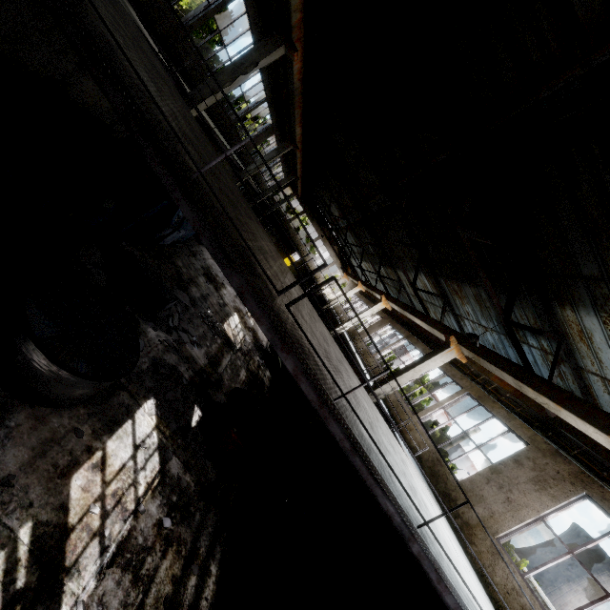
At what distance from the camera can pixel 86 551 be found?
412cm

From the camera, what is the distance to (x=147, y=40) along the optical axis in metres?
7.45

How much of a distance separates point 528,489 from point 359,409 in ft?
25.7

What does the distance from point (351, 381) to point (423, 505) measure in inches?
98.3

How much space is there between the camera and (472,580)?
5.97m

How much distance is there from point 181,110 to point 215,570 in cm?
859

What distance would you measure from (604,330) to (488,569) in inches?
259

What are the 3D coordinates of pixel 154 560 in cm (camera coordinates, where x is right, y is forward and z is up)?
(-241, 489, -410)

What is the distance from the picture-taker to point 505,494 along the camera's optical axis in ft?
29.8

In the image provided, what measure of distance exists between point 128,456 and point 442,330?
12.1m

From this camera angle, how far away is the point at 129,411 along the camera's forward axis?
6070 mm

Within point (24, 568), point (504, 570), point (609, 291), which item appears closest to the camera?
point (24, 568)

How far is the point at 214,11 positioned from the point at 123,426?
13.9 metres

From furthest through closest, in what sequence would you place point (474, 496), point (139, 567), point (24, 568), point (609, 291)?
1. point (474, 496)
2. point (609, 291)
3. point (139, 567)
4. point (24, 568)

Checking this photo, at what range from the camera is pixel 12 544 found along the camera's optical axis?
3514 mm

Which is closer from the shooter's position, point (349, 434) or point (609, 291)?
point (349, 434)

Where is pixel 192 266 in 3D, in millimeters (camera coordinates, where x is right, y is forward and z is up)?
(-5074, 13703, 1734)

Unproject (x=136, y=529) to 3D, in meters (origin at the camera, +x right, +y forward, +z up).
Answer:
(-2.70, 4.90, -3.61)

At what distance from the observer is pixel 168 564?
5055mm

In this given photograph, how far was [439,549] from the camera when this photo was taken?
423cm

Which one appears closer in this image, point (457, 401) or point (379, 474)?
point (379, 474)

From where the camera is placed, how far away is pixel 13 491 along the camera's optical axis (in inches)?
149
